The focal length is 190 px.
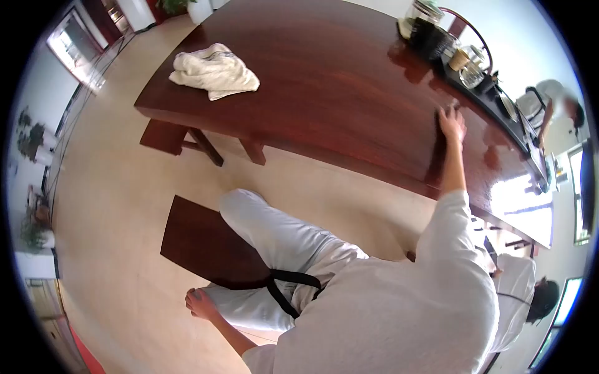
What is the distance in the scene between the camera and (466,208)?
28.6 cm

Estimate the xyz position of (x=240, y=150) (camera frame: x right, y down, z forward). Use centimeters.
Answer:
(-41.0, -24.0, 123.6)

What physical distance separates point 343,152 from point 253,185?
0.84 metres

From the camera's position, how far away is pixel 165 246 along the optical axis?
63.5 centimetres

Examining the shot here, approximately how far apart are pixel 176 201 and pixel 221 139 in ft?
2.08

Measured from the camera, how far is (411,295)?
0.20m

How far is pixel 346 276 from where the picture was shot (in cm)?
38.5

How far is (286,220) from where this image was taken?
1.904ft

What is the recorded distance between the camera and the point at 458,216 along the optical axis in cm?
26.8

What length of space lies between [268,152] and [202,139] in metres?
0.48

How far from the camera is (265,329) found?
1.632 ft

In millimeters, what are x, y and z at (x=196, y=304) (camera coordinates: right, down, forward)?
(-351, 396, 478)

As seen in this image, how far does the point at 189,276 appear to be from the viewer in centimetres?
115.5

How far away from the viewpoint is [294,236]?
21.44 inches

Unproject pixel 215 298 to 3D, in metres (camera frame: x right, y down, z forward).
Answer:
(-0.286, 0.372, 0.513)
